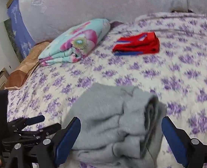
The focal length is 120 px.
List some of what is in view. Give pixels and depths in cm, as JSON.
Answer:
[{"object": "bedspread", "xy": [195, 91], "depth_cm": 26.0}]

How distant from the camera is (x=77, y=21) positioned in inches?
34.40

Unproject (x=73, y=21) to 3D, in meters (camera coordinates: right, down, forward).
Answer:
(-0.280, -0.538, 0.884)

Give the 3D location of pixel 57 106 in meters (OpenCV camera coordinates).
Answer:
(-0.166, 0.080, 0.385)

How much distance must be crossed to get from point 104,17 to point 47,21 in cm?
57.9

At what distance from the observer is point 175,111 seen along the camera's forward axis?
240mm

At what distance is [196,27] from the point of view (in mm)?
451

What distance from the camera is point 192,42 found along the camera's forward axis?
437 millimetres

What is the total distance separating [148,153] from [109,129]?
0.084m

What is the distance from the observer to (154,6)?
576mm

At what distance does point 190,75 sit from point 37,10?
1.286 meters

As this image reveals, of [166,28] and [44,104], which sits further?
[166,28]

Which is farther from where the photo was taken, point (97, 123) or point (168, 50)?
point (168, 50)

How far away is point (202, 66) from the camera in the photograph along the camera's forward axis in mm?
310

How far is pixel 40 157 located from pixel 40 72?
74.2 cm

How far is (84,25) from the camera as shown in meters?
0.769

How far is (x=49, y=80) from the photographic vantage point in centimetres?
56.2

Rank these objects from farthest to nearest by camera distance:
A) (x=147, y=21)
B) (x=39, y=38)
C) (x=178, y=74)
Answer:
1. (x=39, y=38)
2. (x=147, y=21)
3. (x=178, y=74)
